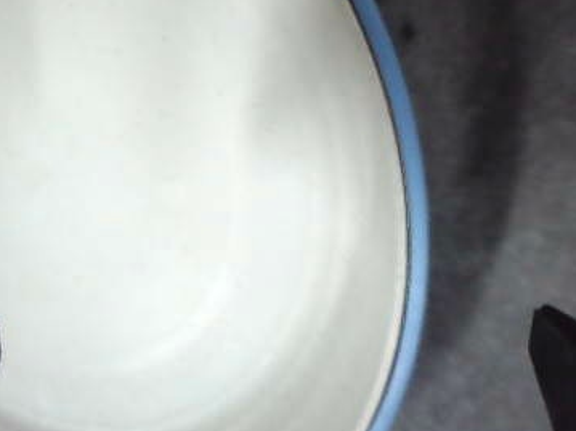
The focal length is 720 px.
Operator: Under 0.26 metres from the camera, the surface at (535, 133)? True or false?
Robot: True.
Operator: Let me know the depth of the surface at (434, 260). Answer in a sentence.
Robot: It's roughly 0.162 metres from the lens.
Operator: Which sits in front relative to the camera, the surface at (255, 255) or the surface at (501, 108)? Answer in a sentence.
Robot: The surface at (501, 108) sits closer.
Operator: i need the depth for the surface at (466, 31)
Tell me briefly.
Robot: Depth: 0.143 metres.
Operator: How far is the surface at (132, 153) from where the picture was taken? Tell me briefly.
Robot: Roughly 0.179 metres from the viewpoint.
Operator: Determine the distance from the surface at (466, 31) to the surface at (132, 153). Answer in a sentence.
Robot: They're about 0.085 metres apart.
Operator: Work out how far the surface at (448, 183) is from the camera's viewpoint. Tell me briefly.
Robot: Approximately 0.154 metres.
